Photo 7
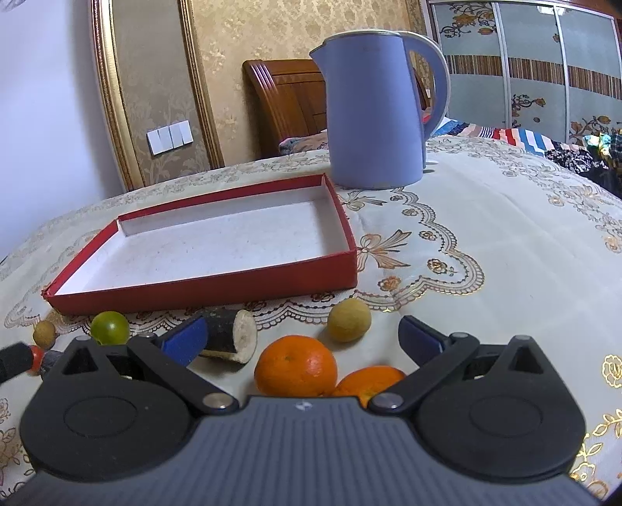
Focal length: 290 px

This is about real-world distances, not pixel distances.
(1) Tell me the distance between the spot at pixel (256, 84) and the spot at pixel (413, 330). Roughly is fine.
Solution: 129 cm
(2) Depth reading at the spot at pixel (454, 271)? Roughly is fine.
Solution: 22 cm
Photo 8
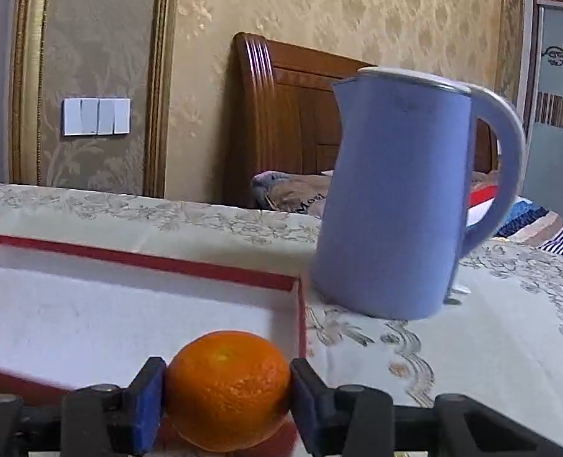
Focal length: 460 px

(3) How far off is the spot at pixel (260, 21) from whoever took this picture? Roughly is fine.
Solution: 136 cm
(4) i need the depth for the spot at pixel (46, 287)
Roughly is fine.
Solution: 39 cm
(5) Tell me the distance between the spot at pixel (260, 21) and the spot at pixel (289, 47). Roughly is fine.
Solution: 12 cm
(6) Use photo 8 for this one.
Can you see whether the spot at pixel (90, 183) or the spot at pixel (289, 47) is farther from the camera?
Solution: The spot at pixel (289, 47)
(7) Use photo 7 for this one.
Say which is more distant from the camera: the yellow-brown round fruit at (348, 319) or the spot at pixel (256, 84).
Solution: The spot at pixel (256, 84)
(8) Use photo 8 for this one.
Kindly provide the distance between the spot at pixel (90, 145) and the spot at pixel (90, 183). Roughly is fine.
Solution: 10 cm
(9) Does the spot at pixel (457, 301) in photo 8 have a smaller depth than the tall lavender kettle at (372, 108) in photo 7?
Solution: No
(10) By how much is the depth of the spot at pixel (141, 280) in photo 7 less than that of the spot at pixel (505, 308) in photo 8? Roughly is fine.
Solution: 21 cm
